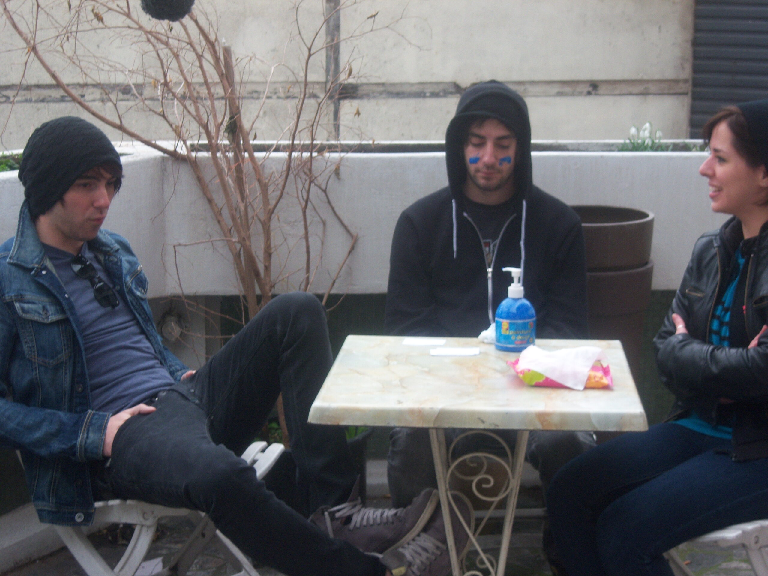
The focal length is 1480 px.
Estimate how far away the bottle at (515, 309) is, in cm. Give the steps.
Opposite edges: (516, 268), (515, 351)
True size: about 18.4 cm
Apparent size = sqrt((516 - 515)^2 + (351 - 268)^2) = 83 px
Depth = focal length * true size / apparent size = 1480 * 18.4 / 83 = 328.1 cm
